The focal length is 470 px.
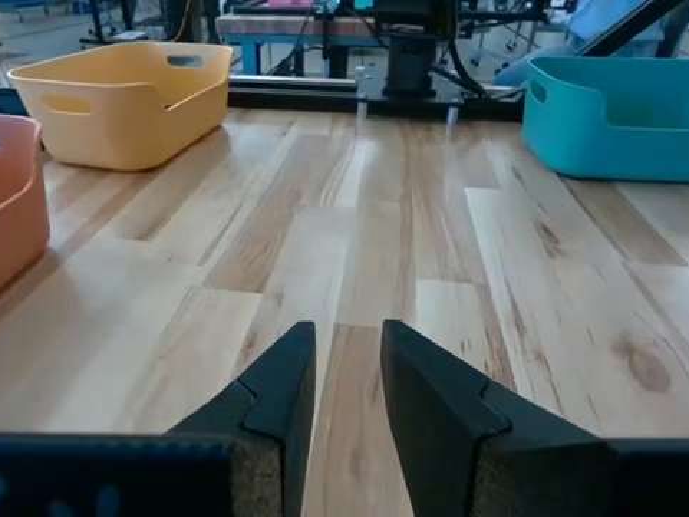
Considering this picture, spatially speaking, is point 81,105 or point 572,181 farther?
point 572,181

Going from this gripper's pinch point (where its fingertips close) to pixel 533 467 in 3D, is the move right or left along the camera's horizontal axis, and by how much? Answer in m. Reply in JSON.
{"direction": "right", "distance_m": 0.017}

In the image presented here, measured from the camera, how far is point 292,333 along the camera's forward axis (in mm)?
96

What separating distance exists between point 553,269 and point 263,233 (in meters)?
0.193

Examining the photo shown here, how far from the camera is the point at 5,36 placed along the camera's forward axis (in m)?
4.768

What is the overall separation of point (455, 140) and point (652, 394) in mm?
345

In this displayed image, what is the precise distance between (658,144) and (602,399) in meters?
0.275

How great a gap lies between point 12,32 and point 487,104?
20.686 feet

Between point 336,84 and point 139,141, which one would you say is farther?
point 336,84

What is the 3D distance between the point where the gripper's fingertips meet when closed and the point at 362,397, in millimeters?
108

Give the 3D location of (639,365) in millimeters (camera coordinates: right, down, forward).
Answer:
(143, 52, 235)

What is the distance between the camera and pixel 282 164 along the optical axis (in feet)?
1.427

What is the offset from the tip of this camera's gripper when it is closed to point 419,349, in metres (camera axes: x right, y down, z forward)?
(0.012, -0.003, -0.022)

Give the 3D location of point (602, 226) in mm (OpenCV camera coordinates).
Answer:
(189, -24, 355)

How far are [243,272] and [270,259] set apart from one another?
0.070 feet

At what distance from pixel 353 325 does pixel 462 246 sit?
0.115 meters

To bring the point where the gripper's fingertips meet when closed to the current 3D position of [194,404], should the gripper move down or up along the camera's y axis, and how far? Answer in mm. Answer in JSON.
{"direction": "down", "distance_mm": 44}

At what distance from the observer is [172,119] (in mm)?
412

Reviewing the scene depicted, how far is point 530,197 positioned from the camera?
1.286ft

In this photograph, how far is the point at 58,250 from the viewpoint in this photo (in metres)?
0.296

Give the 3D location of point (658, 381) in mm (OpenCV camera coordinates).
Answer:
(147, 58, 226)

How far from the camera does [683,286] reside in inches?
11.59

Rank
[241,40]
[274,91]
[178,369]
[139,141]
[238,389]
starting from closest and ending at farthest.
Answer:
[238,389] < [178,369] < [139,141] < [274,91] < [241,40]

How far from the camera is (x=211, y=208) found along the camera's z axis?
35.4cm

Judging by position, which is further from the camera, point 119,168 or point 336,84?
point 336,84

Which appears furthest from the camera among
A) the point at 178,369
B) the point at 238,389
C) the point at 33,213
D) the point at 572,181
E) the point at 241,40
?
the point at 241,40

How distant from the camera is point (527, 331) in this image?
25.2cm
